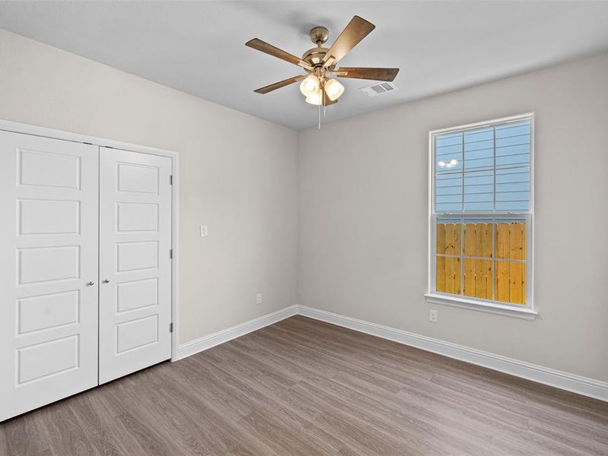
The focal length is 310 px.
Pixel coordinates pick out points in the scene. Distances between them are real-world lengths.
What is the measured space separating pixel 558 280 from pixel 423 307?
4.08 ft

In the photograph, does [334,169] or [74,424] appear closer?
[74,424]

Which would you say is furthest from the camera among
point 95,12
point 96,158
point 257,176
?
point 257,176

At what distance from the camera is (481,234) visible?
314 cm

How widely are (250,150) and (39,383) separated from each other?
3011mm

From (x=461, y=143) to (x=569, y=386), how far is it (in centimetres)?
237

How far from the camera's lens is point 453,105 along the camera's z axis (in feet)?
10.6

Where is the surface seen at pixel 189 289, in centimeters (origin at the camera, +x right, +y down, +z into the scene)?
(-122, 65, 336)

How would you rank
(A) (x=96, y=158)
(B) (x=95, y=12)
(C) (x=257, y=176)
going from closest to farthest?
(B) (x=95, y=12), (A) (x=96, y=158), (C) (x=257, y=176)

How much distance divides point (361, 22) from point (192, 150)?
2.30 metres

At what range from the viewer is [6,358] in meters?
2.23

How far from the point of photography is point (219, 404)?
8.08 ft

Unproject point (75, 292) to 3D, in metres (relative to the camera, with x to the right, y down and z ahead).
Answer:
(-1.85, 0.52, 2.55)

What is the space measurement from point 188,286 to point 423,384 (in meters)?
2.47

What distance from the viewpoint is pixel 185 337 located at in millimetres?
3311

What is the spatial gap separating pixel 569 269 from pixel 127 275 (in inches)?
152

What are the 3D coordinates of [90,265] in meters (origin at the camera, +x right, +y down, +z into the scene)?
(-1.78, 0.31, 2.62)

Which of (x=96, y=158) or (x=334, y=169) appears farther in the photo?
(x=334, y=169)

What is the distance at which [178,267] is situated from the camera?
3.25 meters

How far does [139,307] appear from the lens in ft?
9.73

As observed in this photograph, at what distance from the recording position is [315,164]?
448 cm

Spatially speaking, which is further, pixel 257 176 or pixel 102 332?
pixel 257 176

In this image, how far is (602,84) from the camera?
246 centimetres
